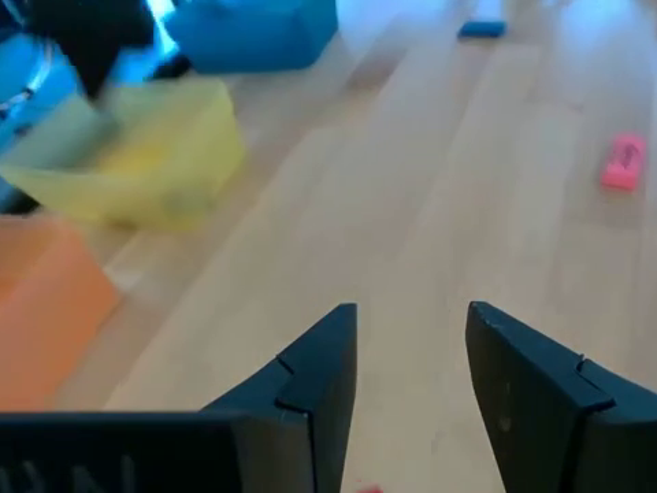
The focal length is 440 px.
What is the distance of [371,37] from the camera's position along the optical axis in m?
0.545

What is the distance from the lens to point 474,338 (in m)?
0.084

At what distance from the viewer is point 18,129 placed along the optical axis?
9.619 feet

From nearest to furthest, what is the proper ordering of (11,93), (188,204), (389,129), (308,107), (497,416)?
1. (497,416)
2. (188,204)
3. (389,129)
4. (308,107)
5. (11,93)

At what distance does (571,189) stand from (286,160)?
244 millimetres

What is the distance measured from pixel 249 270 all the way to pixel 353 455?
0.523ft

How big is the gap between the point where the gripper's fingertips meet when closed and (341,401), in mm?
32

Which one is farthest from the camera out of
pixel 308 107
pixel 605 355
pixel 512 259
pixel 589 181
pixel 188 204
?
pixel 308 107

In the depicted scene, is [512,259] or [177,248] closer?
[512,259]

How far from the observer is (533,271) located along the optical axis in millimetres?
273

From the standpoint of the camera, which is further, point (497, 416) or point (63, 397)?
point (63, 397)

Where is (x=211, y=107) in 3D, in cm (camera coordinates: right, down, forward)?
(-9.6, -11.5, 37.8)

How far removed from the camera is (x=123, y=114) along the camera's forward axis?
0.477m

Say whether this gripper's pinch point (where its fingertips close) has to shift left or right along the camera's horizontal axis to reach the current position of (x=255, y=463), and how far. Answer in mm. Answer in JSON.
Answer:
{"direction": "left", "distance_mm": 26}

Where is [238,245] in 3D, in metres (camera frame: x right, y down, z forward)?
(-0.070, 0.000, 0.361)

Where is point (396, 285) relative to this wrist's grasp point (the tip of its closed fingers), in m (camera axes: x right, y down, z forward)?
(0.026, 0.006, 0.186)

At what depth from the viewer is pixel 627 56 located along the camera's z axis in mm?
389

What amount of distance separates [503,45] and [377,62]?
137mm

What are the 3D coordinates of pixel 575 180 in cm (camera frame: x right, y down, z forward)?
(18.2, -4.9, 31.2)

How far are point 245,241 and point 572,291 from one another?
241 mm

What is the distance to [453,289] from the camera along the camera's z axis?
281mm

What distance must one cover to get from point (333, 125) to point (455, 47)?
0.173 m

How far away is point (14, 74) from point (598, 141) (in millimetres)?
4276

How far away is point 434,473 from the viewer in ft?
0.707

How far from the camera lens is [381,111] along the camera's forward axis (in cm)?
43.3

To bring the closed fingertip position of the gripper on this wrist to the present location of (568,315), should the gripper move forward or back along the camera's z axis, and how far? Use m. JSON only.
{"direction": "forward", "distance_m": 0.139}

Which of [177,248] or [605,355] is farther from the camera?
[177,248]
